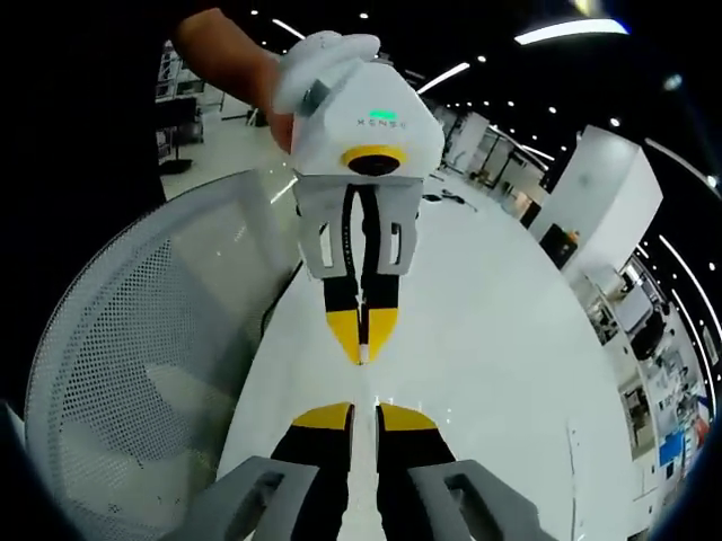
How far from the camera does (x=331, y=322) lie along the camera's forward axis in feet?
0.516

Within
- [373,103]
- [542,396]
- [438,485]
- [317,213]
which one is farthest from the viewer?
[542,396]

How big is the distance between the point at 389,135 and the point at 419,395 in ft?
0.927

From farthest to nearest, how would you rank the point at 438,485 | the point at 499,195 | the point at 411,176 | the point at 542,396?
1. the point at 499,195
2. the point at 542,396
3. the point at 411,176
4. the point at 438,485

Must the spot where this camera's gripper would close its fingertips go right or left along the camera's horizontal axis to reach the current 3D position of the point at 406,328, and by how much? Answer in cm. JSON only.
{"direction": "right", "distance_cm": 5.5}

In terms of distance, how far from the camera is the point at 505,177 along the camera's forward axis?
16.074ft

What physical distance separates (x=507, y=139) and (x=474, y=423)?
6936 mm

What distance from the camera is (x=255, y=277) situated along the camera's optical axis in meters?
0.295

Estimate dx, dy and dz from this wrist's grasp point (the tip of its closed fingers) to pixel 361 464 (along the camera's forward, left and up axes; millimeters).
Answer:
(68, 12, -123)

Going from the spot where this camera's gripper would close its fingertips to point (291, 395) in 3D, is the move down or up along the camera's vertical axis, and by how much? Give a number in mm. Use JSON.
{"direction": "down", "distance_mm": 55}

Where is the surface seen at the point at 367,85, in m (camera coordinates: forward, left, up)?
(0.068, -0.002, 0.081)

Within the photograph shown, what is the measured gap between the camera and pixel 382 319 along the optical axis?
0.162 metres

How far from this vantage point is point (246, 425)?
0.187 meters

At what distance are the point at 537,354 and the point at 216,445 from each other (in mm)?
595

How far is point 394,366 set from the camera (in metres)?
0.295

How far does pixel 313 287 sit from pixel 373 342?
0.655ft

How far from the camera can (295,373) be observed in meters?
0.246

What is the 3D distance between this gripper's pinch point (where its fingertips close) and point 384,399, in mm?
150

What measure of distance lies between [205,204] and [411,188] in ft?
0.705

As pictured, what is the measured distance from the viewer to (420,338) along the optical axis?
34.3 cm

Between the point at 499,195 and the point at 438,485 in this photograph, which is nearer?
the point at 438,485

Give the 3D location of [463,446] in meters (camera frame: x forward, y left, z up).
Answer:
(0.236, -0.129, -0.200)

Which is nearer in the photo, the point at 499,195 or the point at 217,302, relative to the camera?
the point at 217,302

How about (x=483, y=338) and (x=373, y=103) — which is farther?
(x=483, y=338)

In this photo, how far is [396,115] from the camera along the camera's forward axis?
0.242 ft

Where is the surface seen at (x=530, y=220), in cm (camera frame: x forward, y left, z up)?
(245.3, -220.9, 91.7)

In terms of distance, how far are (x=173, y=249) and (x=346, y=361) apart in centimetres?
23.2
